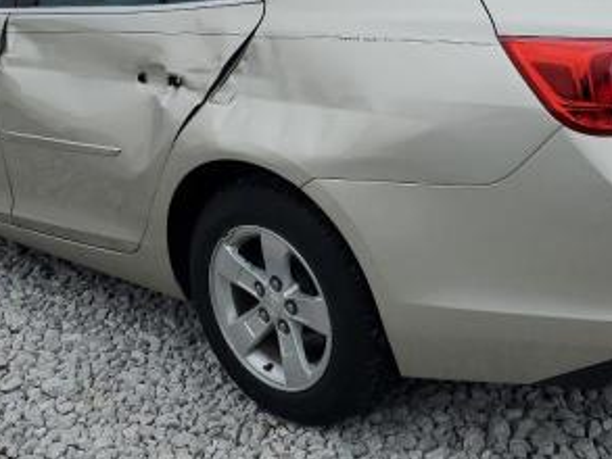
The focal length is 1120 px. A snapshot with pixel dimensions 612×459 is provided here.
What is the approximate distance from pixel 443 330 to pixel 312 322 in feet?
1.43

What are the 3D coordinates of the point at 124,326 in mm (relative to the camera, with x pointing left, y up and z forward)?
(630, -334, 3912)

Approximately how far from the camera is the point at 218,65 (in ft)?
9.64

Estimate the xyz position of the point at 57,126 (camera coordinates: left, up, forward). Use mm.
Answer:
(772, 321, 3456)

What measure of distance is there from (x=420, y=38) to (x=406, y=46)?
4 cm

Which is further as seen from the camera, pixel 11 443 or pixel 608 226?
pixel 11 443

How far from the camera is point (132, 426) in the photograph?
331 centimetres

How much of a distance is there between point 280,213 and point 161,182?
0.47 metres

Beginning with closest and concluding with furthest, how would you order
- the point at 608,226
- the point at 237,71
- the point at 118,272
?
the point at 608,226 < the point at 237,71 < the point at 118,272

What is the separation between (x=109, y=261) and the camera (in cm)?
353

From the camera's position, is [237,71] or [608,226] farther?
[237,71]

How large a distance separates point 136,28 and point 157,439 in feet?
3.86

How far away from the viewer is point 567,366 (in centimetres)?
255

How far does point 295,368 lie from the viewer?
10.1 feet

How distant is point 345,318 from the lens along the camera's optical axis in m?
2.81

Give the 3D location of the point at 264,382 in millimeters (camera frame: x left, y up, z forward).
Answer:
(117, -427, 3177)

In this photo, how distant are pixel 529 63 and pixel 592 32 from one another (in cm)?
15

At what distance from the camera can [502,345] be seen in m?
2.60

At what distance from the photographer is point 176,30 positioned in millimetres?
3068

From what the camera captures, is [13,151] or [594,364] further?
[13,151]

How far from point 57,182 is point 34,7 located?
579 millimetres

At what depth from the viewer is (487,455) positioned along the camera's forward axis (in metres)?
3.00

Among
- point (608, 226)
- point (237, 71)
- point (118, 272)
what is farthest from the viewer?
point (118, 272)
